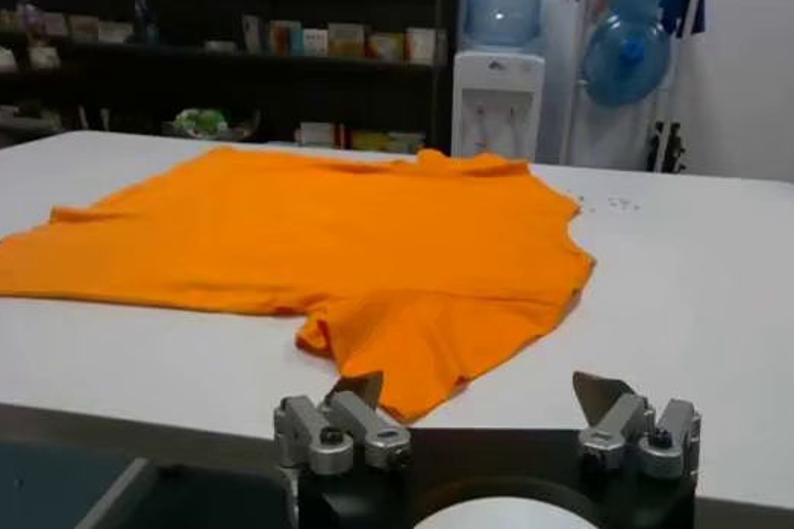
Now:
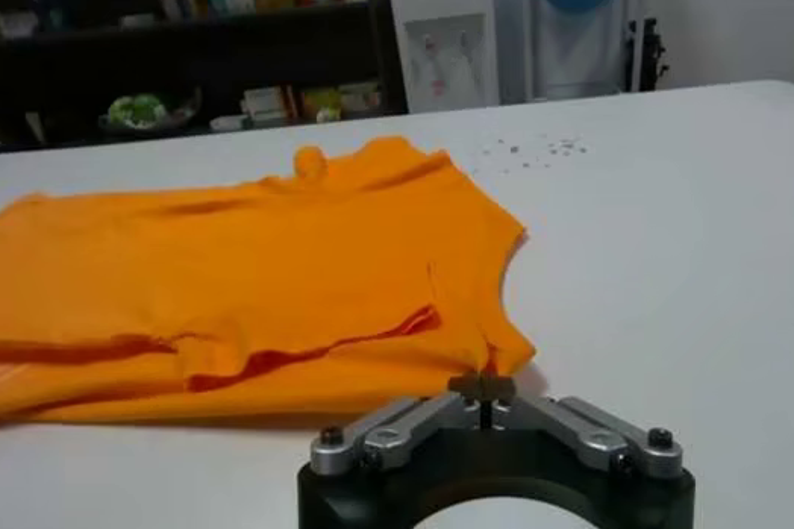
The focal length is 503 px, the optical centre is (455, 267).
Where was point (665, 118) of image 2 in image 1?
[700, 196]
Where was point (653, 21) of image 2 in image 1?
[678, 125]
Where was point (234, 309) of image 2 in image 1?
[380, 269]
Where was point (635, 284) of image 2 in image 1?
[684, 297]
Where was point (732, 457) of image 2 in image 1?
[757, 397]
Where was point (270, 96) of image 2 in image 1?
[323, 130]
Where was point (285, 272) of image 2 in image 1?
[413, 252]
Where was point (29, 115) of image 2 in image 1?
[103, 111]
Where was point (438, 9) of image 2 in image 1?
[494, 83]
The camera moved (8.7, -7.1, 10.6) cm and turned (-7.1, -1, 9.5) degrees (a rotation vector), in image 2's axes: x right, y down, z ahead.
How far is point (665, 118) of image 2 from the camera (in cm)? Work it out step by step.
Match in image 1: (700, 196)
Lens distortion: small
Without the rotation = (700, 196) rotated by (7.1, 1, -9.5) degrees = (698, 88)
Shift in x = 698 - 665 = 33 px
Pixels from centre = 698 - 455 = 243 px
Depth = (focal length × move right - pixels from centre × move ahead) / shift = (503 × 8.7 - 243 × 10.6) / 33 = (4376.1 - 2575.8) / 33 = 1800.3 / 33 = 54.6 cm
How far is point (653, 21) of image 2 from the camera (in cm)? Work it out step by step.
Match in image 1: (678, 125)
Lens distortion: small
Without the rotation = (678, 125) rotated by (7.1, 1, -9.5) degrees = (666, 15)
Shift in x = 666 - 653 = 13 px
Pixels from centre = 666 - 455 = 211 px
Depth = (focal length × move right - pixels from centre × move ahead) / shift = (503 × 8.7 - 211 × 10.6) / 13 = (4376.1 - 2236.6) / 13 = 2139.5 / 13 = 164.6 cm
